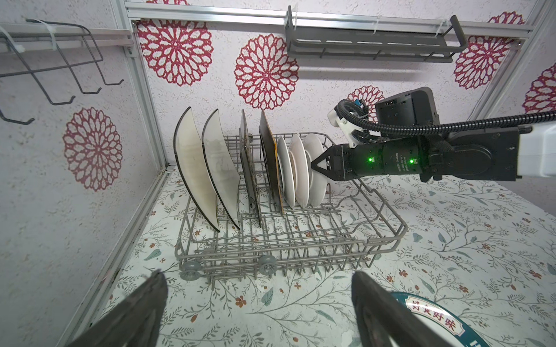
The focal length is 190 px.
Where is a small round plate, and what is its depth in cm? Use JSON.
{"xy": [296, 145], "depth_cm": 47.0}
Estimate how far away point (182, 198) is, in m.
0.558
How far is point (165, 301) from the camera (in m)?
0.091
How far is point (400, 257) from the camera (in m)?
0.425
